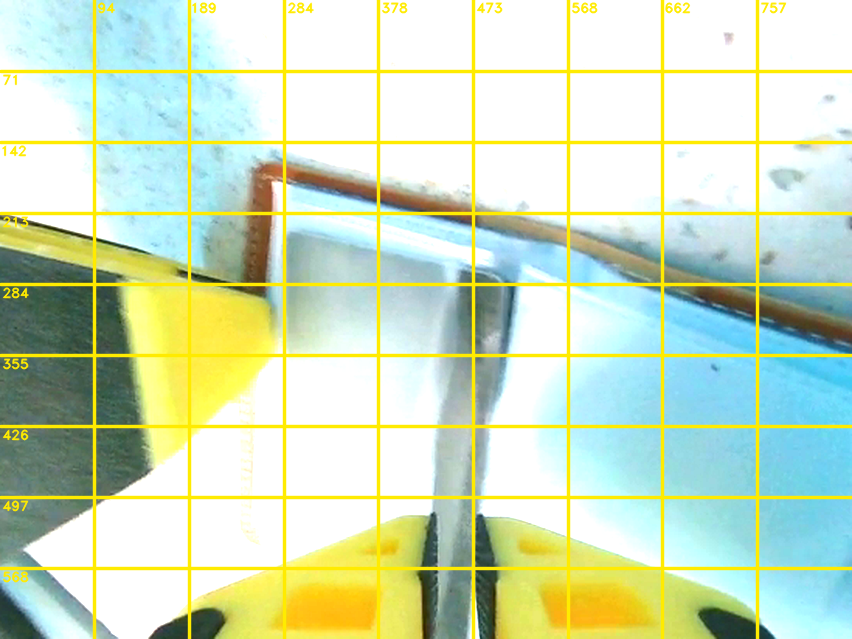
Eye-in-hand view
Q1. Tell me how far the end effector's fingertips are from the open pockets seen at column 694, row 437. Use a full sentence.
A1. The straight-line distance between the gripper tips and the open pockets seen at column 694, row 437 is 4.0cm.

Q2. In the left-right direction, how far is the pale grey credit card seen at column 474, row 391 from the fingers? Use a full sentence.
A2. The left/right displacement of the pale grey credit card seen at column 474, row 391 relative to the tool tip is 0.4cm right.

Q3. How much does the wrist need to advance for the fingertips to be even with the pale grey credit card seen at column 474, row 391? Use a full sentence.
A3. To be level with the pale grey credit card seen at column 474, row 391, the gripper must still advance 3.0cm.

